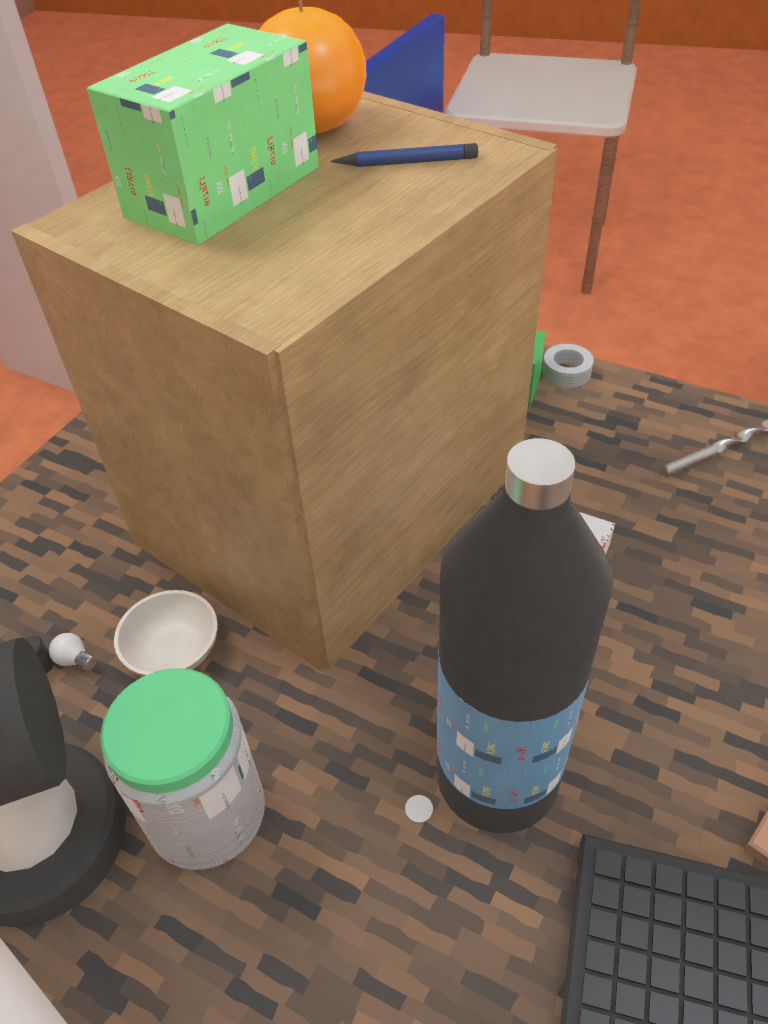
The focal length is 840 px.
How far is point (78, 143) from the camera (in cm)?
309.7
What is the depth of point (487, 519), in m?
0.402
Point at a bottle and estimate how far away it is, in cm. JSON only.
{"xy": [517, 642], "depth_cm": 40.5}
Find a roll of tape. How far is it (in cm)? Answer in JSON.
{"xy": [565, 373], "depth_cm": 87.8}
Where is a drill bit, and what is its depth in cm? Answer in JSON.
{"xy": [711, 451], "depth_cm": 80.2}
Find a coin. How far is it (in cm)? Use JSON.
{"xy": [419, 809], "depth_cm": 58.5}
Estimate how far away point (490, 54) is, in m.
2.304
